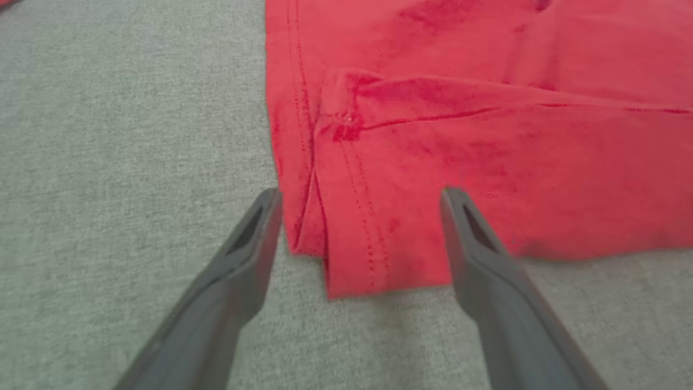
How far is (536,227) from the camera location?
14.5 centimetres

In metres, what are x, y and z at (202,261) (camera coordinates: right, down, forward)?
(-0.046, 0.022, 0.128)

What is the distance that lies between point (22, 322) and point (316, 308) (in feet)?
0.28

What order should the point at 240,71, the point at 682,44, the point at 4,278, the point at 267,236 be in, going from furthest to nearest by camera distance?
the point at 682,44
the point at 240,71
the point at 4,278
the point at 267,236

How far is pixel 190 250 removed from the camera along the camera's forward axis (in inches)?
5.11

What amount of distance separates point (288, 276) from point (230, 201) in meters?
0.04

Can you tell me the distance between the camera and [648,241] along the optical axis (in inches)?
5.97

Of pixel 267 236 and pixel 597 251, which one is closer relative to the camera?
pixel 267 236

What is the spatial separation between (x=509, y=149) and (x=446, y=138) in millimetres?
26

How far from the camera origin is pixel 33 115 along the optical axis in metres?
0.16

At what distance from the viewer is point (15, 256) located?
124 millimetres

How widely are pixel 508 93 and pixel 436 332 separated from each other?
0.11 meters

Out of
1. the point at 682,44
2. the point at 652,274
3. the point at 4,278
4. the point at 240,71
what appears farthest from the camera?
the point at 682,44

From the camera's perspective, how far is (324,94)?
0.16 metres

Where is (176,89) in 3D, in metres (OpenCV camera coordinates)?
(-0.077, -0.048, 0.176)

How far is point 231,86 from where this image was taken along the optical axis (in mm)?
180

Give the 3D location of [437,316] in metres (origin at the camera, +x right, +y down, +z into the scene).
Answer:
(0.030, 0.039, 0.125)

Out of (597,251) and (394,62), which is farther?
(394,62)

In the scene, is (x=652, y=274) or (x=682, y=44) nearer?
(x=652, y=274)

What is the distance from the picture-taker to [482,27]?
22.4 cm

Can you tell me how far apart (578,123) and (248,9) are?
0.19 metres

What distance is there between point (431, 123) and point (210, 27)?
13.6cm

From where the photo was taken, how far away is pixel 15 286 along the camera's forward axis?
0.12 meters
